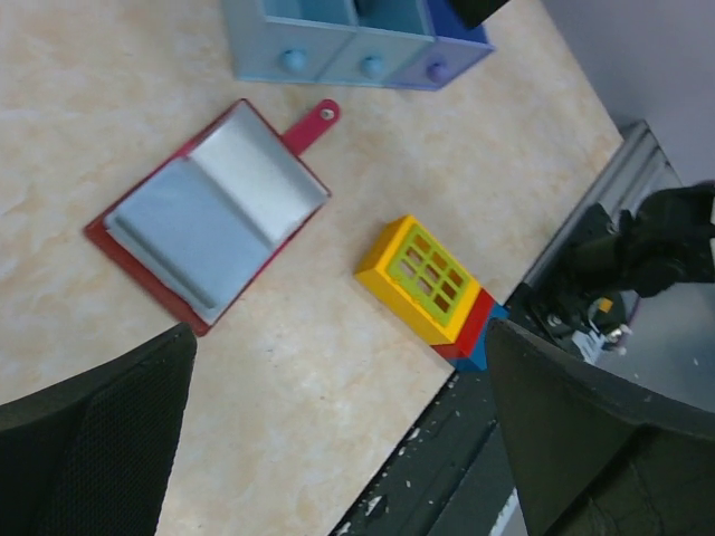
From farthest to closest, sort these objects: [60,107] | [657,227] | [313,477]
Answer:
1. [657,227]
2. [313,477]
3. [60,107]

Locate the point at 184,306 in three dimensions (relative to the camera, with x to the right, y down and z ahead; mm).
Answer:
(-116, 26, 321)

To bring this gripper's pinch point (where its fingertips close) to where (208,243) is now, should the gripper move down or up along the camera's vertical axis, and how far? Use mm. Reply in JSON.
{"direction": "up", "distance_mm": 36}

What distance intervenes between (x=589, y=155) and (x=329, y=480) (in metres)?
0.518

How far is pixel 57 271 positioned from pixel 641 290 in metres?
0.499

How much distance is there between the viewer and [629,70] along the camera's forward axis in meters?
0.688

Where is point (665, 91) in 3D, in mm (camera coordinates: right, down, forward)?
(427, -246, 676)

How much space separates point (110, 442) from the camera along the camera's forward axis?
3.56 inches

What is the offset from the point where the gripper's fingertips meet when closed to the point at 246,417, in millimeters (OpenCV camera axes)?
(-74, 85, 187)

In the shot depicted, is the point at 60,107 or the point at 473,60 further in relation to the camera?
the point at 473,60

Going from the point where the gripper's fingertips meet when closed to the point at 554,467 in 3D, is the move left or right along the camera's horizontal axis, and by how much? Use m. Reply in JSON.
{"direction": "right", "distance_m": 0.046}

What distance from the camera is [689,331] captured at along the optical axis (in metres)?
0.662

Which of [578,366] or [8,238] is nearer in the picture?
[578,366]

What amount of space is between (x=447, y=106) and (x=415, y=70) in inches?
2.99

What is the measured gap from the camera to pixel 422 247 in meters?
0.407

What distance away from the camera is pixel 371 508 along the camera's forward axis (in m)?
0.371

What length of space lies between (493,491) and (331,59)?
1.297ft

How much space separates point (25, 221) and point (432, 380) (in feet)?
1.083

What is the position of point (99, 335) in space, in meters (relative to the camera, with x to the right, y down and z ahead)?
(-0.162, 0.042, 0.297)

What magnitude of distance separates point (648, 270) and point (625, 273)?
2.6cm

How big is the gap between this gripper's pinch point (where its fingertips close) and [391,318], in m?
0.271

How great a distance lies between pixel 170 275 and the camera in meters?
0.315

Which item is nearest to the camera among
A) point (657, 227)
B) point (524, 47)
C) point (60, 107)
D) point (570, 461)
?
point (570, 461)

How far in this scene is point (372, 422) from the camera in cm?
38.9

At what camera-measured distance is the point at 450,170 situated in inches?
19.34

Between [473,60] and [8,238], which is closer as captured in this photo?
[8,238]

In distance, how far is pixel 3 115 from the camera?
29.2 cm
